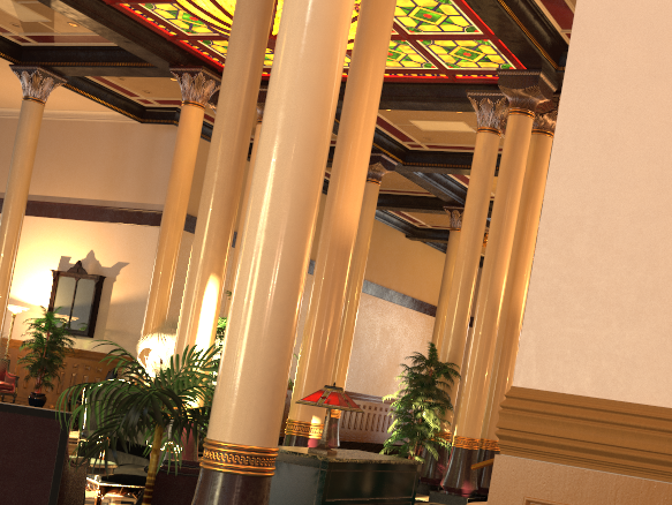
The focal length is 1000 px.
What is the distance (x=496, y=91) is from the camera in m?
14.7

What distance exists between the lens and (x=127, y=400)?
5.24 meters

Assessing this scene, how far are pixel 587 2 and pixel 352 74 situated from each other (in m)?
7.43

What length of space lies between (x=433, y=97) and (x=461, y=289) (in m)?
3.23

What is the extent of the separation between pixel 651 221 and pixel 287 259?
8.59ft

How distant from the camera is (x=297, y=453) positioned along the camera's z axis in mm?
5980

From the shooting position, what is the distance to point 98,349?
70.8 feet

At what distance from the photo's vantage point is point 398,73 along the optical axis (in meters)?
15.7

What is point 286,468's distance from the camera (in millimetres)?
6005

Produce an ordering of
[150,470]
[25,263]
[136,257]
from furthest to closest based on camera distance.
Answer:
[25,263]
[136,257]
[150,470]

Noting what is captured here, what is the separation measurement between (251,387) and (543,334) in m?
2.42

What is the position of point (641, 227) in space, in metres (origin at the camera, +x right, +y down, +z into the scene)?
(0.85, -0.08, 2.76)

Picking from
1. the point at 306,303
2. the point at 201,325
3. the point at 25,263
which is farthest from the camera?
the point at 306,303

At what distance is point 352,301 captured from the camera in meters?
19.5

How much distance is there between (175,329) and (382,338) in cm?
1260

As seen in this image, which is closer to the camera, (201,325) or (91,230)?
(201,325)

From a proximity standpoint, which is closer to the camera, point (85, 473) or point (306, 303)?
point (85, 473)

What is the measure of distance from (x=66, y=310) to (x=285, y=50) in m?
17.8

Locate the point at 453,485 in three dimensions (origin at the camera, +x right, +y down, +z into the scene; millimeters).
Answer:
(1556, 3067, 12949)

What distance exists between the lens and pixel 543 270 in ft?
9.46

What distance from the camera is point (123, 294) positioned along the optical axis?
21.5 metres

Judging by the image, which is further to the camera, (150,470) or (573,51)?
(150,470)

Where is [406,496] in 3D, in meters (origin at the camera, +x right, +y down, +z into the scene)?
(0.48, 1.66, 6.74)
